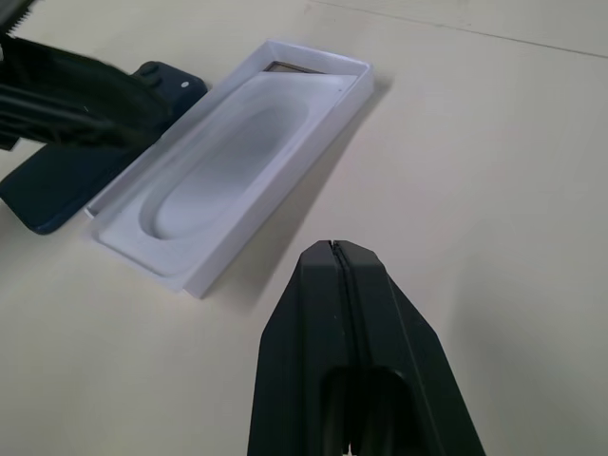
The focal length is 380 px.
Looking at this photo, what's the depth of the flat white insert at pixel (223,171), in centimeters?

Roughly 22.9 centimeters.

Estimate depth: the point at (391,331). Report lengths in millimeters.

Roughly 62 millimeters.

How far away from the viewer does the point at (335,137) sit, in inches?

Roughly 8.7 inches.

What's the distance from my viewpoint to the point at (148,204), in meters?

Roughly 0.228 meters.

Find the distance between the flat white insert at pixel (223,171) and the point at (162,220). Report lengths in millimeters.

Roughly 47 millimeters.

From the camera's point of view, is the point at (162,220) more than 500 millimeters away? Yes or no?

No.

